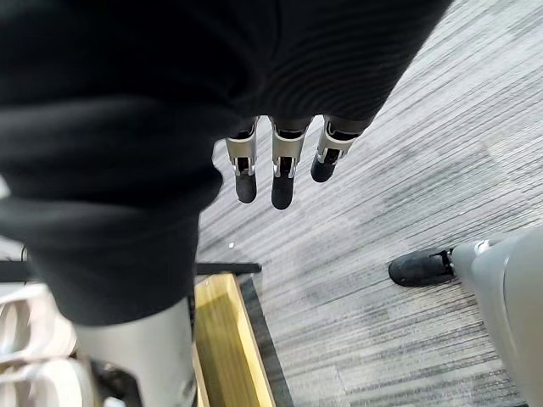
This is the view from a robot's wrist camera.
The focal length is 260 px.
> How far does the surface at 315,306 sit from the surface at 511,153? Reply in plain English.
Roughly 19.8 inches in a straight line.
> Give the depth of the surface at 511,153 relative to the camera. Reply in plain English.
It's about 18.5 inches away.
> the surface at 104,119 or the surface at 404,311 nearer to camera
Reply in plain English.
I'd say the surface at 104,119.
> Is the surface at 284,307 or the surface at 23,345 the nearer one? Reply in plain English.
The surface at 23,345 is in front.
> Camera-wise, the surface at 315,306 or the surface at 12,352, which is closer? Reply in plain English.
The surface at 12,352 is closer.
